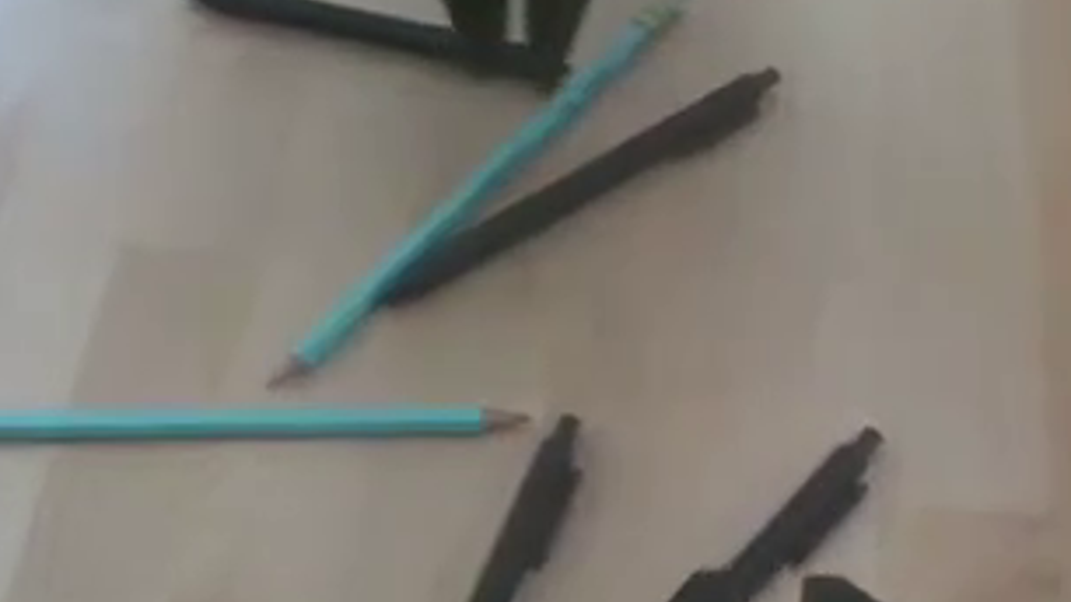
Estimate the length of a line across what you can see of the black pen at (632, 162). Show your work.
True size ≈ 14.2 cm
Edge pixels: (382, 301), (771, 86)
Size in the image = √((771 − 382)² + (301 − 86)²) = 444 px
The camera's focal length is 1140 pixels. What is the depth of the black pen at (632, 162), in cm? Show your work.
Distance from the camera = focal length × true size ÷ size in the image = 1140 × 14.2 ÷ 444 = 36.5 cm
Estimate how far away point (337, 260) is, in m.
0.35
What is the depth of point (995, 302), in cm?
33.2
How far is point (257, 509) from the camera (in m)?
0.31
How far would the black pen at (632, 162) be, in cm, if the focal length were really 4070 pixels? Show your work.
Distance from the camera = focal length × true size ÷ size in the image = 4070 × 14.2 ÷ 444 = 130.2 cm
